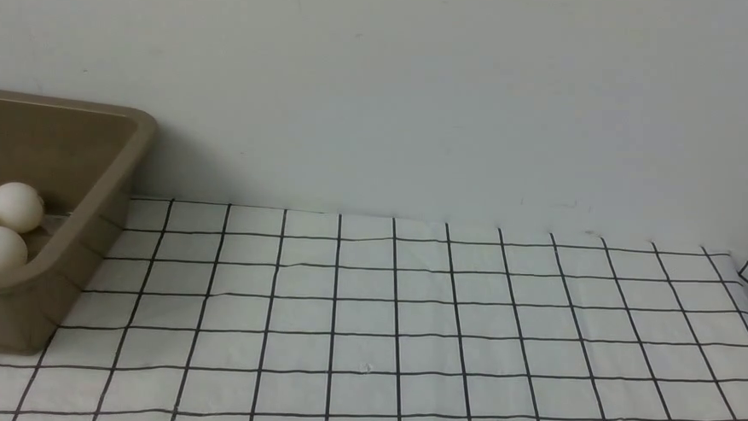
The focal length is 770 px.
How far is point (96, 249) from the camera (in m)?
0.58
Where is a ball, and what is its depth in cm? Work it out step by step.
Location: (15, 204)
Edges: (1, 186), (33, 227)
Size in pixels = sqrt((33 - 1)^2 + (227 - 186)^2) = 52 px
Actual size ≈ 3.9 cm
Depth = focal length * actual size / size in pixels = 770 * 3.9 / 52 = 57.8 cm
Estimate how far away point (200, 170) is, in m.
0.67
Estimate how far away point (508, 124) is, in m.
0.64
